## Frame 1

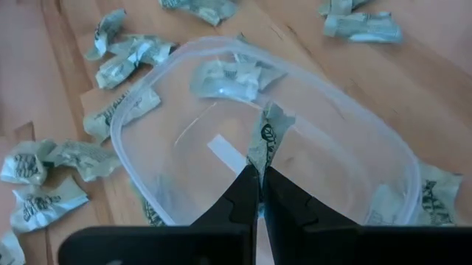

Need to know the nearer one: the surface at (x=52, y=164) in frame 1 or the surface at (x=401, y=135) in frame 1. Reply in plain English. Of the two, the surface at (x=52, y=164) in frame 1 and the surface at (x=401, y=135) in frame 1, the one nearest the camera is the surface at (x=401, y=135) in frame 1.
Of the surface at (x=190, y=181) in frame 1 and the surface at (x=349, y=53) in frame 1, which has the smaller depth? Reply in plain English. From the camera's viewpoint, the closer of the surface at (x=190, y=181) in frame 1 and the surface at (x=349, y=53) in frame 1 is the surface at (x=190, y=181) in frame 1.
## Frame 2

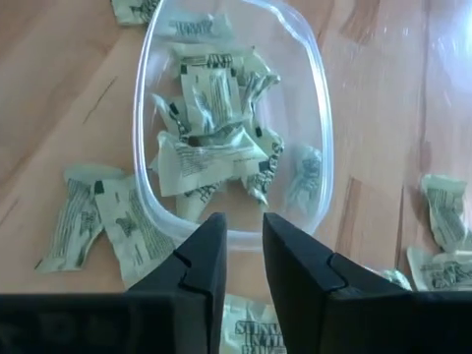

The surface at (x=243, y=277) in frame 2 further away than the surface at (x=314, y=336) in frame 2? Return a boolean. true
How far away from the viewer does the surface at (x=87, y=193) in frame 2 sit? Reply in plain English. The surface at (x=87, y=193) in frame 2 sits 0.158 m from the camera.
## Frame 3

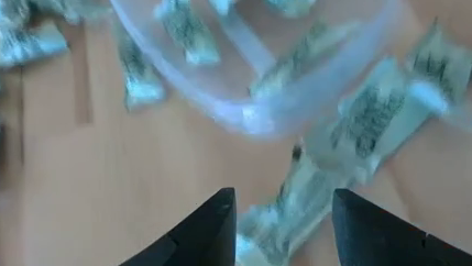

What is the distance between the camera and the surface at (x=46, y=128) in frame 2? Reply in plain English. The surface at (x=46, y=128) in frame 2 has a depth from the camera of 0.168 m.
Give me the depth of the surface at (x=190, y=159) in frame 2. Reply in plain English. The estimated depth of the surface at (x=190, y=159) in frame 2 from the camera is 0.157 m.
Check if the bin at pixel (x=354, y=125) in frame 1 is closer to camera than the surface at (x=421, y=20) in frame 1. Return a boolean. true
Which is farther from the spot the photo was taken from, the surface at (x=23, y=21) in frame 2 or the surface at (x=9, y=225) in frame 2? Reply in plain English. Comparing how far the surface at (x=23, y=21) in frame 2 and the surface at (x=9, y=225) in frame 2 are from the camera, the farther is the surface at (x=23, y=21) in frame 2.
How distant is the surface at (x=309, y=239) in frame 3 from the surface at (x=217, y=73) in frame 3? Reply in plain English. The distance separating the surface at (x=217, y=73) in frame 3 and the surface at (x=309, y=239) in frame 3 is roughly 0.094 m.
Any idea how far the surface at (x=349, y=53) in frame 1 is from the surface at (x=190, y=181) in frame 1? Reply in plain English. The estimated distance from the surface at (x=190, y=181) in frame 1 to the surface at (x=349, y=53) in frame 1 is 0.148 m.
